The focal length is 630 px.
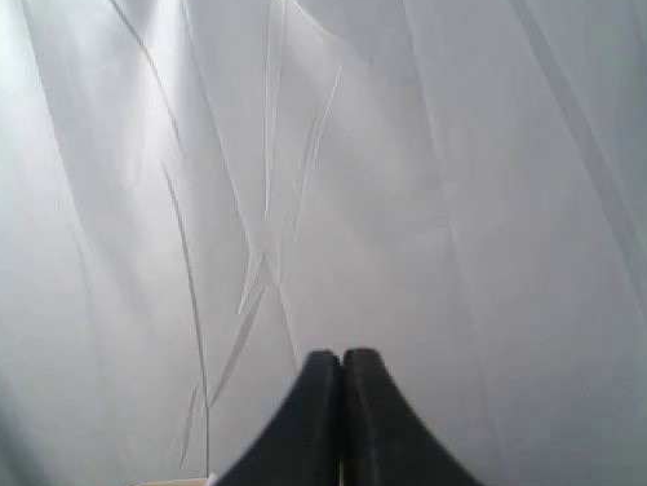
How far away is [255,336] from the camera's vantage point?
3.124 feet

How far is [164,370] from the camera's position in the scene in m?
1.011

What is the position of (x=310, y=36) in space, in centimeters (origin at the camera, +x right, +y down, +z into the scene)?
(-1.7, -27.8, 85.5)

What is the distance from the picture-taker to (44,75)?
1.001 m

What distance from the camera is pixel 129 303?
1018 millimetres

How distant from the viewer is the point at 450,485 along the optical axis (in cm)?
7.4

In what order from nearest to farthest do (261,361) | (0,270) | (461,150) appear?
1. (461,150)
2. (261,361)
3. (0,270)

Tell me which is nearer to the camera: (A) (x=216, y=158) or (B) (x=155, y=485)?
(B) (x=155, y=485)

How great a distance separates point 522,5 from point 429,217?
11.18 inches

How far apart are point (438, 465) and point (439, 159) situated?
77.4cm

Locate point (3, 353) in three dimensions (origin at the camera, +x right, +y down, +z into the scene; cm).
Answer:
(-54.9, 18.9, 112.5)

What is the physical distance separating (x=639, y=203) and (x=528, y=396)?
0.915ft

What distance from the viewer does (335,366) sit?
0.359ft

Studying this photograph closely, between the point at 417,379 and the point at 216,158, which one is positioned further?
the point at 216,158

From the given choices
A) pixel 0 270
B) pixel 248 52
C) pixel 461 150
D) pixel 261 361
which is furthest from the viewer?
pixel 0 270

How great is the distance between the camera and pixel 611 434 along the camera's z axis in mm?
803

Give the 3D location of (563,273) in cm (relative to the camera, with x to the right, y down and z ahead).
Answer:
(30.2, 3.8, 79.6)

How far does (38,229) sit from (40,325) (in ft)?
0.530

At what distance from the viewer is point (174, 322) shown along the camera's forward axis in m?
0.996

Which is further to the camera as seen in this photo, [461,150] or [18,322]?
[18,322]

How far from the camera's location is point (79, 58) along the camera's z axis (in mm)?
978

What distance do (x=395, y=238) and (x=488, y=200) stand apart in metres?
0.133

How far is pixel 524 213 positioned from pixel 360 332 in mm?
275
